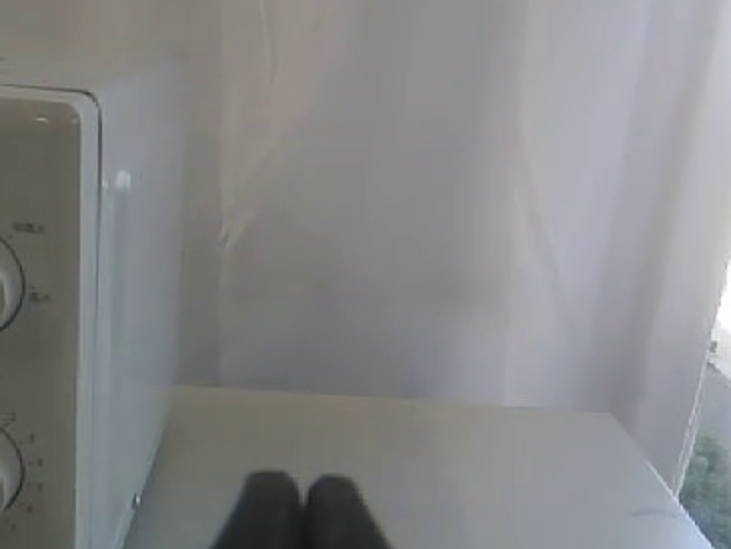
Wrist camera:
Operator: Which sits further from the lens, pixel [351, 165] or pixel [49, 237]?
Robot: pixel [351, 165]
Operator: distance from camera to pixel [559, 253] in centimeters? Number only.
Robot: 75.7
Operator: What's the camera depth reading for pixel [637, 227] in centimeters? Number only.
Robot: 76.1
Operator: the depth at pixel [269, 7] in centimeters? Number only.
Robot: 70.4
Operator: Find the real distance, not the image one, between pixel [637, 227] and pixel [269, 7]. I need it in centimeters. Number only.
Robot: 31.9
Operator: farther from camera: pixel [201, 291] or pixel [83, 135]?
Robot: pixel [201, 291]
